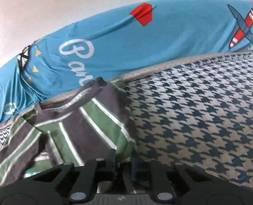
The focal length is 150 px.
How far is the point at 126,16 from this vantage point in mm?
296

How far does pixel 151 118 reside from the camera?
0.693ft

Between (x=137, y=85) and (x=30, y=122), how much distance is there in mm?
249

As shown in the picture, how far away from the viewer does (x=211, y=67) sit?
10.82 inches

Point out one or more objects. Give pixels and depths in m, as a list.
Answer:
- shirt [84,131]: 0.214 m

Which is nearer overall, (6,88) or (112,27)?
(112,27)

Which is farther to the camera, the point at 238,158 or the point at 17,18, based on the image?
the point at 17,18

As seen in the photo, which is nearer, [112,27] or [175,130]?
[175,130]

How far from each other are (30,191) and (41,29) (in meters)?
0.46

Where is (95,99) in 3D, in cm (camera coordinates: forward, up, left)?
(26.2, 0.6, 5.5)

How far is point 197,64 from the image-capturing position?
29.8cm

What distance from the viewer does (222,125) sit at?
16.4cm

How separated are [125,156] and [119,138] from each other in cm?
4.4

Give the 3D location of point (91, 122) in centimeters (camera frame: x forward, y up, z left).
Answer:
(22.4, -3.0, 5.5)

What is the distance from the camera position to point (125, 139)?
0.17 metres

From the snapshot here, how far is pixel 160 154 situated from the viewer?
6.39 inches

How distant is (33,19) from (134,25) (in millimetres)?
313

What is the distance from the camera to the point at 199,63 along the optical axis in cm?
29.8
